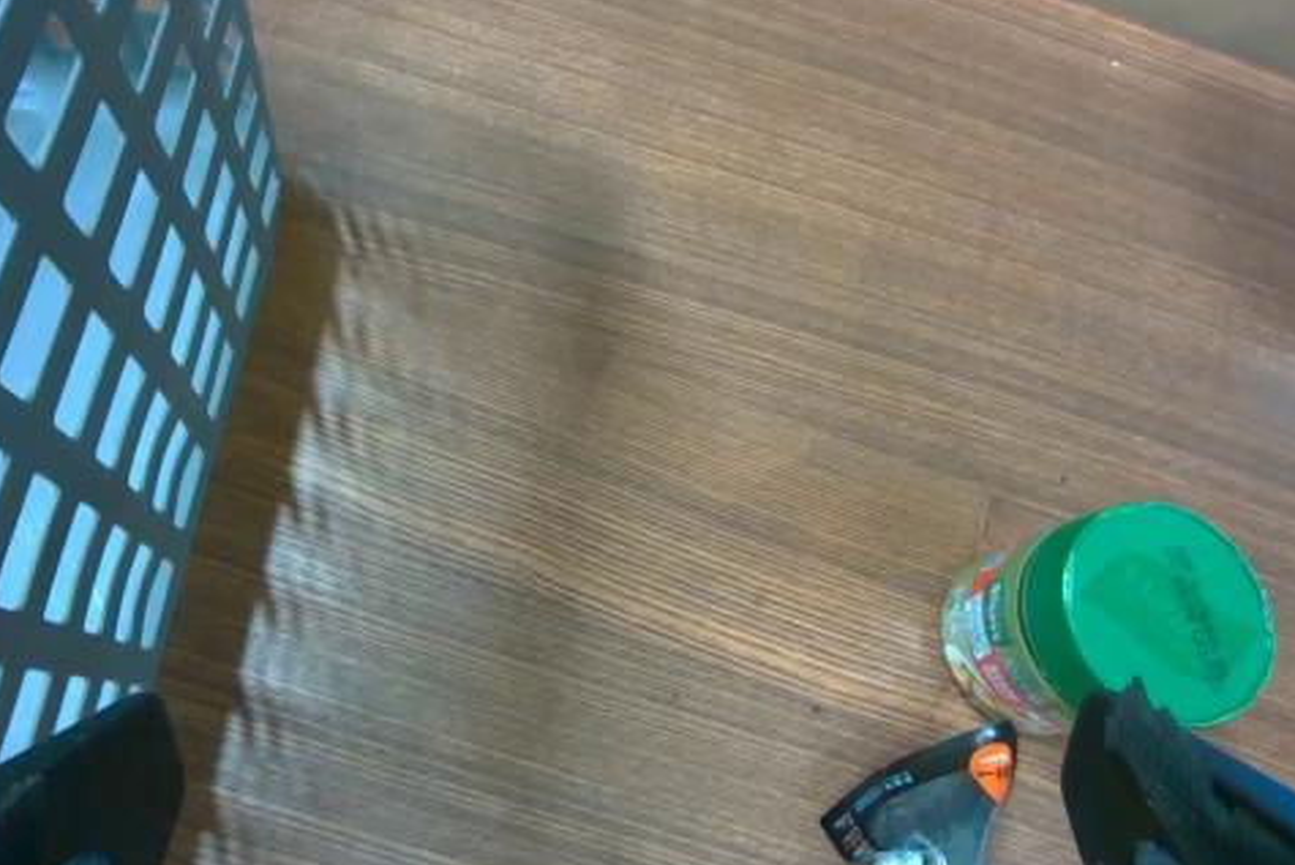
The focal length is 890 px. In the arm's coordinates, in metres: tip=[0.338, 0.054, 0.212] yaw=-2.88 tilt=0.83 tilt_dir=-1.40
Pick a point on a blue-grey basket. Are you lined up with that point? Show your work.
Blue-grey basket: pixel (14, 167)
Spot straight below the gripper: (557, 760)
Error right in the image ≈ -0.104 m
Error up in the image ≈ 0.094 m
Image right, in the arm's axes = (cos(yaw), sin(yaw)) = (cos(-2.88), sin(-2.88)) = (-0.966, -0.259)
Image up, in the arm's axes = (-sin(yaw), cos(yaw)) = (0.259, -0.966)
Move = error right · image right + error up · image up = -0.104 · (-0.966, -0.259) + 0.094 · (0.259, -0.966) = (0.125, -0.064) m
Goal = tip + move = (0.338, 0.054) + (0.125, -0.064) = (0.463, -0.010) m
Length of the move = √(0.125² + (-0.064)²) = 0.140 m
Lined up (within 0.02 m)? 0.140 ≥ 0.02, so no
